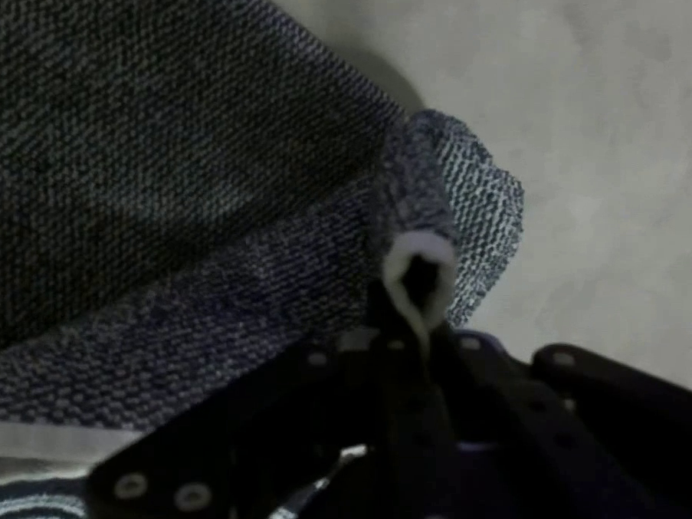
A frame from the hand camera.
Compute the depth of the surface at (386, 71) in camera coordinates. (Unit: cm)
It's 25.7 cm away.

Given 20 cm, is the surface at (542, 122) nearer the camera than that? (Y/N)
N

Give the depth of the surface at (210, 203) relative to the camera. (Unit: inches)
Roughly 8.7 in from the viewpoint.

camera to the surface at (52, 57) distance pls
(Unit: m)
It's 0.186 m away.

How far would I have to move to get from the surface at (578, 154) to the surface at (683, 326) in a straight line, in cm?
Estimated: 16.3 cm.

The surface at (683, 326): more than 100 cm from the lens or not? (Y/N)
N

